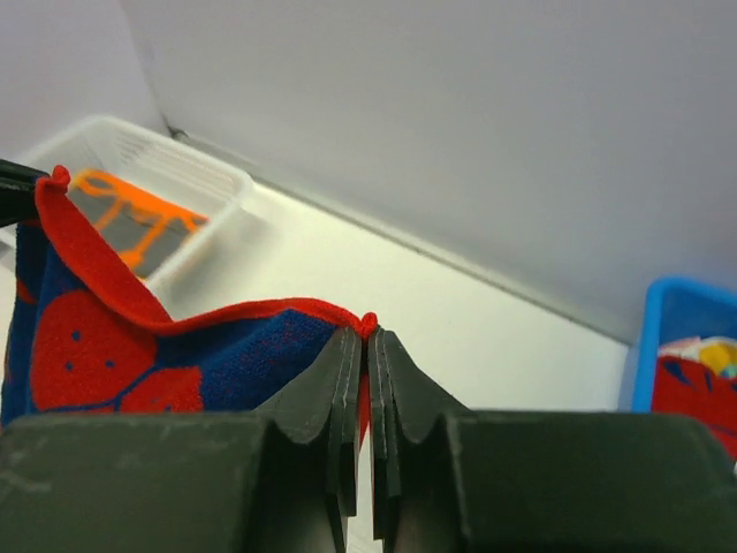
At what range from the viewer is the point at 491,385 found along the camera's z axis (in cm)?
59.0

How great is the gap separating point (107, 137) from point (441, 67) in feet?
1.948

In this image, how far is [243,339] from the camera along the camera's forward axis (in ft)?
0.543

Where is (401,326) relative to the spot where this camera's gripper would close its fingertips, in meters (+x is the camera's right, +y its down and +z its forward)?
(0.052, 0.054, 0.491)

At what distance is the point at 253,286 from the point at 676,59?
56.2cm

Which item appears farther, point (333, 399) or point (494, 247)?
point (494, 247)

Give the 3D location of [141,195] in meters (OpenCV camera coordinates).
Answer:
(-0.360, -0.128, 0.721)

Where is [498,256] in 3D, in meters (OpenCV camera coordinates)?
(0.204, -0.029, 0.700)

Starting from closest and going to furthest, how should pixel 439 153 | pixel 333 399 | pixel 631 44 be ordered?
1. pixel 333 399
2. pixel 631 44
3. pixel 439 153

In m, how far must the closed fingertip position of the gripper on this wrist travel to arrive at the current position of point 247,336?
0.043

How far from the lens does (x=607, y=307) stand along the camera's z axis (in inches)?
25.78

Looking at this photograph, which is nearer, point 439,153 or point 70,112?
point 439,153

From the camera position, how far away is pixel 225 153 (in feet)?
2.871

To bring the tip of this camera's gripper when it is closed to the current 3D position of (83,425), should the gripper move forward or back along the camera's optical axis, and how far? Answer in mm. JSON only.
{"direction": "back", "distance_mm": 117}

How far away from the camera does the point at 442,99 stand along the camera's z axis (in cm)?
55.6

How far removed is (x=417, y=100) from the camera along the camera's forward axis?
576 mm

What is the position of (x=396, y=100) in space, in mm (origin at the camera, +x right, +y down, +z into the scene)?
(40, -229, 594)

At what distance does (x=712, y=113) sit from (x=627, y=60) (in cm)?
9.2

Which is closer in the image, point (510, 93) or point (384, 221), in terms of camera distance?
point (510, 93)

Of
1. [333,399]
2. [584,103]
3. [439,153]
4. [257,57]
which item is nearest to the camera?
[333,399]

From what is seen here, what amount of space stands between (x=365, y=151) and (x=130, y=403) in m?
0.561

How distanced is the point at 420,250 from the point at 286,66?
0.346 meters

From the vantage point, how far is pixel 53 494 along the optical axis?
0.094 ft

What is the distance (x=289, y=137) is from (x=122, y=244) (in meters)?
0.312

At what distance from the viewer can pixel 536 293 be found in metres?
0.694

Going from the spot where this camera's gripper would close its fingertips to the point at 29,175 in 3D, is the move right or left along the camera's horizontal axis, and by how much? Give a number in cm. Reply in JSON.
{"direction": "left", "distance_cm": 15.8}

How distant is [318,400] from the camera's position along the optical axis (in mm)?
84
